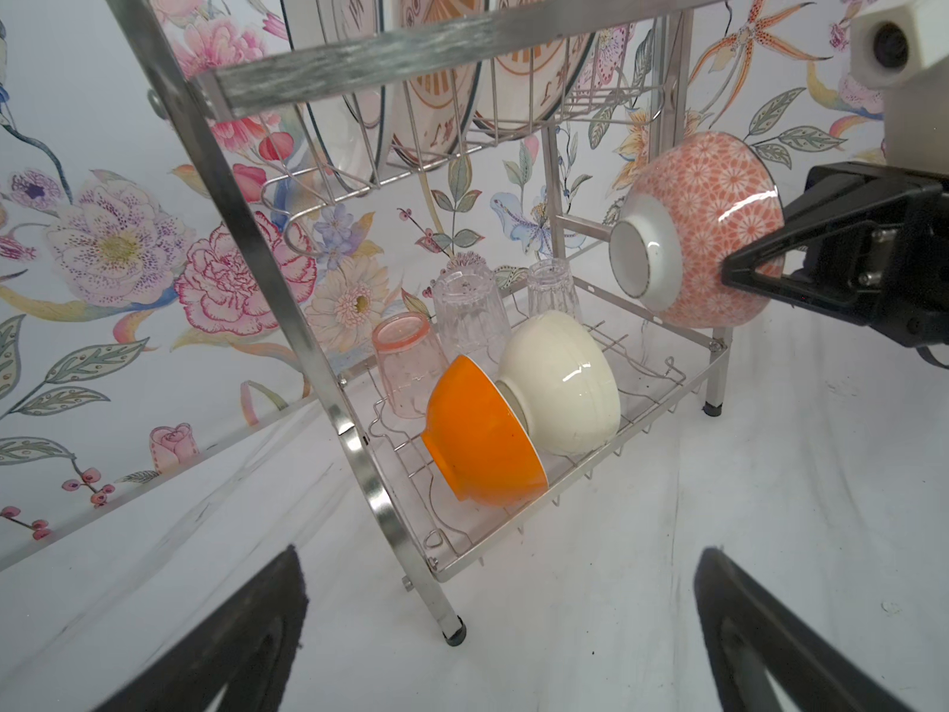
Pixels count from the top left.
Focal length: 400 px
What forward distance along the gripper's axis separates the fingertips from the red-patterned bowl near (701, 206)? 16.1 centimeters in the pointing direction.
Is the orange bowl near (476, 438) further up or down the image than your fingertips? In the image, the orange bowl near (476, 438) appears further up.
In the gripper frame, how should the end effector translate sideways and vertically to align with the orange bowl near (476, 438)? It's 1.3 centimeters to the left and 8.2 centimeters down in the gripper's frame.
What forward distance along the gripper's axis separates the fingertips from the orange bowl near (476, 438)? 15.0 centimeters in the pointing direction.
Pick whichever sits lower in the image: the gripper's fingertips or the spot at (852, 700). The spot at (852, 700) is lower in the image.
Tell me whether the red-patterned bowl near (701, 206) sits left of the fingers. no
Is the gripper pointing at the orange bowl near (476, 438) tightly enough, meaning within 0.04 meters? no
